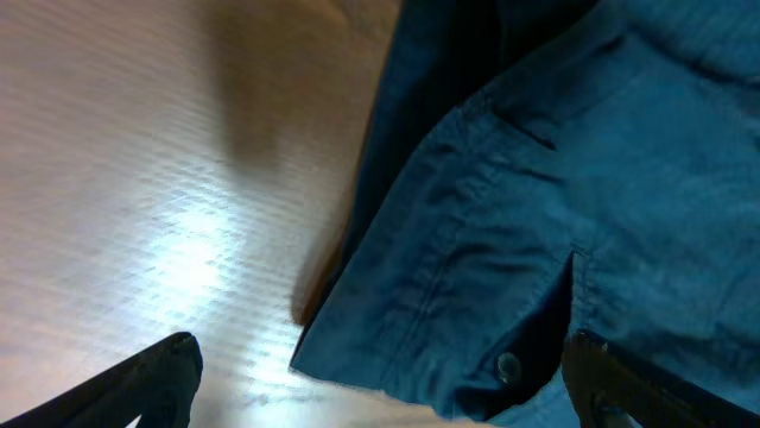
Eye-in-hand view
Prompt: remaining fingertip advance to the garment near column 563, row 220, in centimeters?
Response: 12.1 centimeters

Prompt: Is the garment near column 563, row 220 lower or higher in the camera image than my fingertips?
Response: higher

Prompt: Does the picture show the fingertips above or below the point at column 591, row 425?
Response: above

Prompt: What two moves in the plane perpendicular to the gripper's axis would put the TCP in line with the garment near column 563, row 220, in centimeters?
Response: right 10.1 centimeters / down 2.5 centimeters

